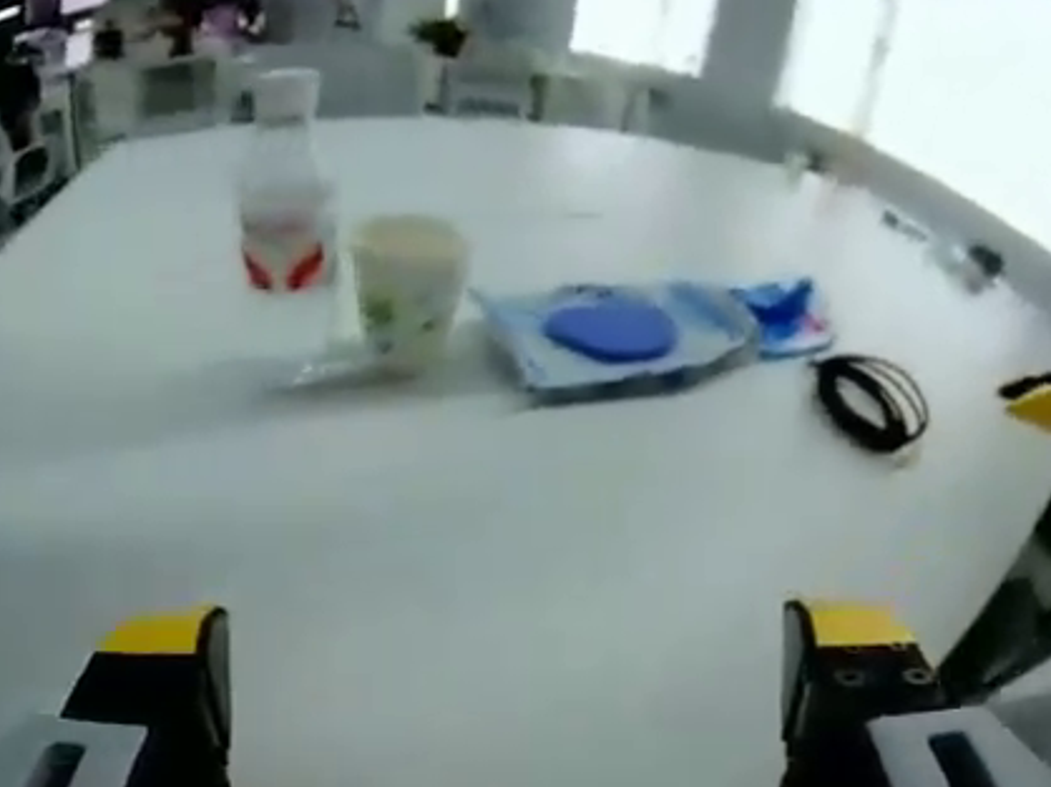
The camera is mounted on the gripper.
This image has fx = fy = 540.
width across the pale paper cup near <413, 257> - 5.7 cm.
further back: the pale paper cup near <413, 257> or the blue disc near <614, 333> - The blue disc.
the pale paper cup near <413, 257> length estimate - 9.9 cm.
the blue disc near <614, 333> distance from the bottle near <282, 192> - 24.5 cm.
